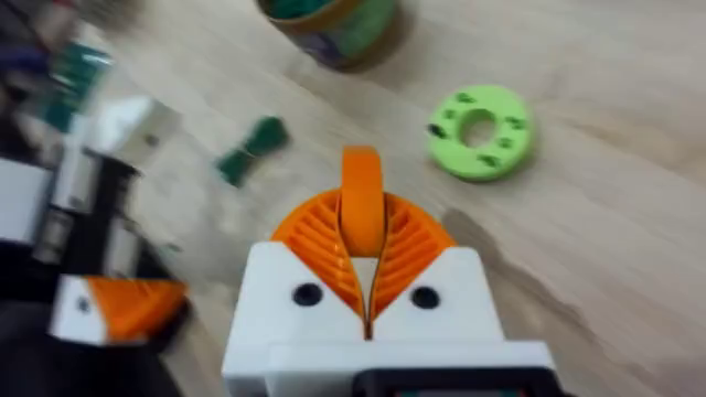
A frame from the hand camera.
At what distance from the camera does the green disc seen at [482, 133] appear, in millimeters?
About 378 mm.
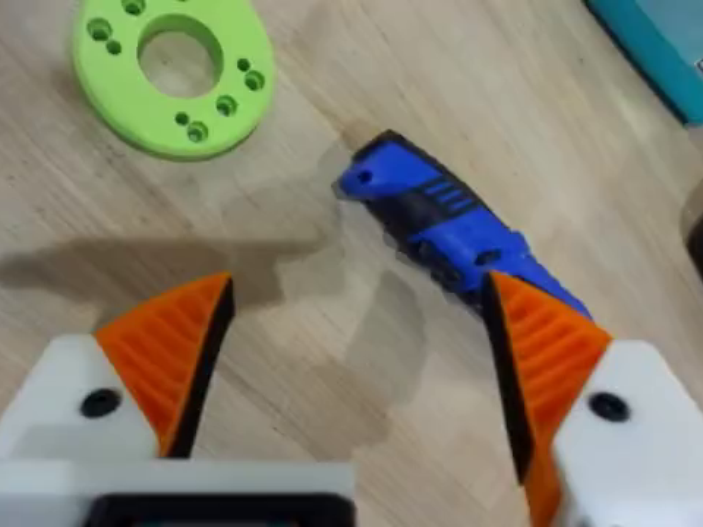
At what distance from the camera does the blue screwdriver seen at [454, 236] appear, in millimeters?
About 242 mm.
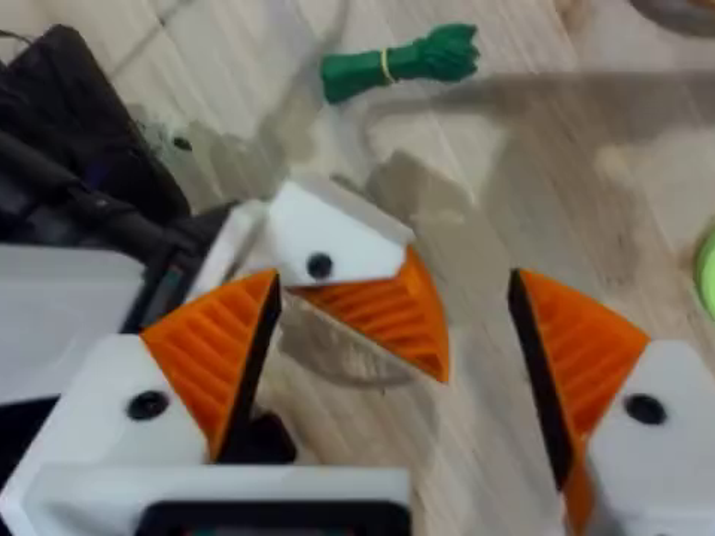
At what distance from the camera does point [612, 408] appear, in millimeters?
About 115 mm.
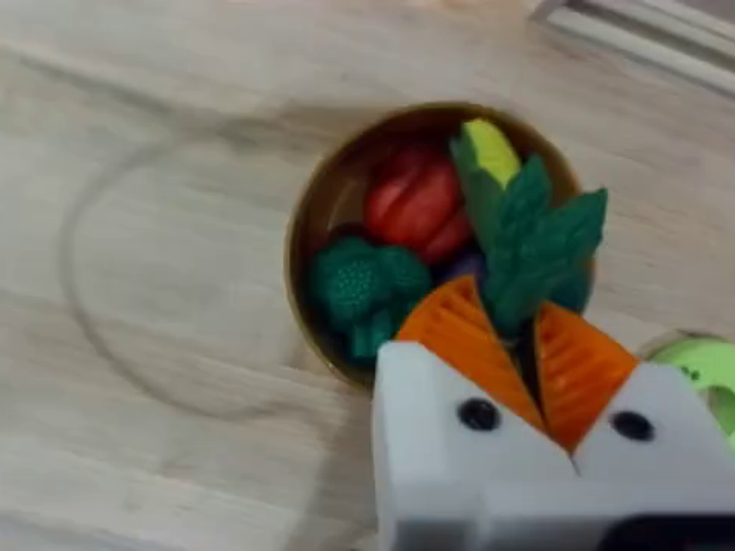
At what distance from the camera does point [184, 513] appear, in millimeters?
About 352 mm.
